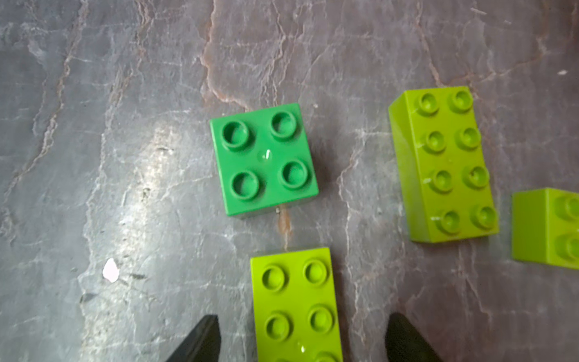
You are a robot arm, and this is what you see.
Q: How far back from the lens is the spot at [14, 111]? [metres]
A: 0.129 m from the camera.
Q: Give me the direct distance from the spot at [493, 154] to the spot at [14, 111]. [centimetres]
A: Around 23.3 cm, point to point.
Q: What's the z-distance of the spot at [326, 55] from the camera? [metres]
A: Somewhere near 0.142 m.
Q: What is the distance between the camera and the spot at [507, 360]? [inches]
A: 5.0 in or so.
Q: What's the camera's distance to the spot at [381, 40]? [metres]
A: That's 0.146 m.
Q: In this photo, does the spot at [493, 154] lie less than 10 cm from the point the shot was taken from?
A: no
